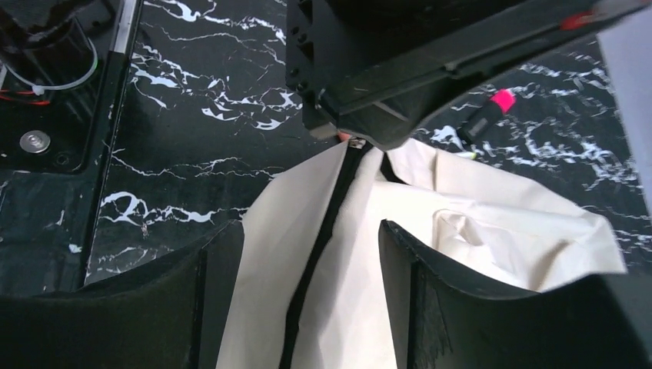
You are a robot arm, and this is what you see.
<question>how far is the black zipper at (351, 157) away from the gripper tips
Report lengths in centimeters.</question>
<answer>6.3 cm.</answer>
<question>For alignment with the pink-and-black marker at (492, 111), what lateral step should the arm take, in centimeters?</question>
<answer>Right by 22.6 cm.</answer>
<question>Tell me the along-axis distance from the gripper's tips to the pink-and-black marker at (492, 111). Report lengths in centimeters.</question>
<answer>26.6 cm.</answer>
